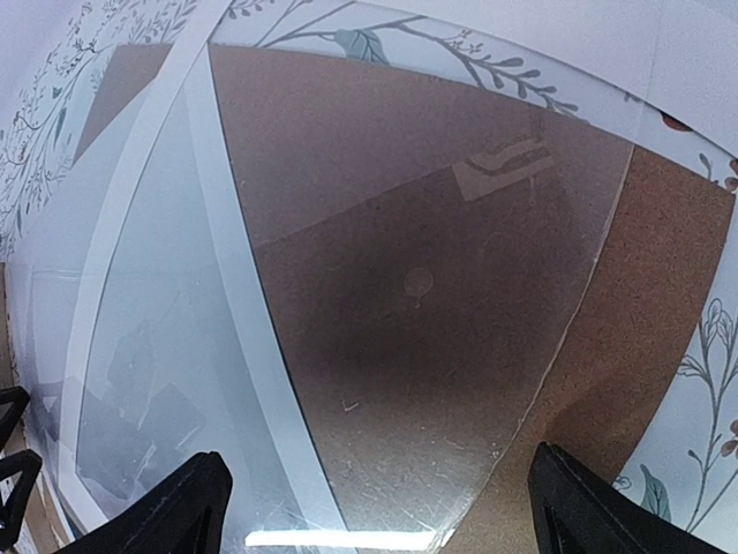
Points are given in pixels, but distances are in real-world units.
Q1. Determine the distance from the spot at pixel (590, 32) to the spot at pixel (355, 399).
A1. ~13.6 cm.

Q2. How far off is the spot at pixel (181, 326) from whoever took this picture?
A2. ~14.5 cm.

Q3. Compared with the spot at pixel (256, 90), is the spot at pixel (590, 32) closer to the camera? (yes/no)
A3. Yes.

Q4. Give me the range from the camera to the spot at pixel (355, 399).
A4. ~11.7 cm.

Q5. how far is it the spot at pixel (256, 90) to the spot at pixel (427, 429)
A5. ~13.3 cm.

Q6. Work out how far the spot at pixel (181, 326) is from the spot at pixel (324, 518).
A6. ~9.2 cm.

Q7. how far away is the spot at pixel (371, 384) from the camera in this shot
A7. ~11.5 cm.

